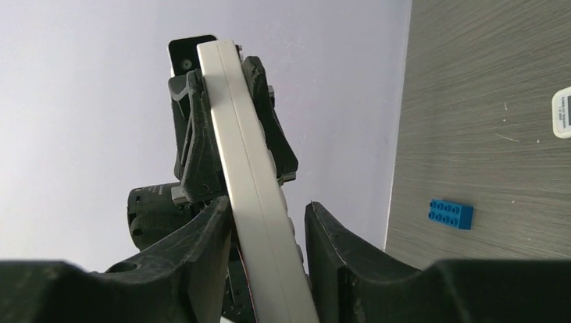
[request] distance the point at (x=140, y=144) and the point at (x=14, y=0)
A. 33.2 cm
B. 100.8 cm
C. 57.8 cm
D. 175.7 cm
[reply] A.
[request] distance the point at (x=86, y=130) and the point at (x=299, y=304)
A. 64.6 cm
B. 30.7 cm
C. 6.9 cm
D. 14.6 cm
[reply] A.
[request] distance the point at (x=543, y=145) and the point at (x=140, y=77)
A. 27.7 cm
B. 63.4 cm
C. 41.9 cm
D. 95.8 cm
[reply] B.
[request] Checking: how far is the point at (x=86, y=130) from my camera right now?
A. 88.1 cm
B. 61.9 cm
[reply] B.
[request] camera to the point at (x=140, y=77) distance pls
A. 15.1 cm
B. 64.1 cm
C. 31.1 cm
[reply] B.
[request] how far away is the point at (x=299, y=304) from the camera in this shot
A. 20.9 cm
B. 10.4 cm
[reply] B.
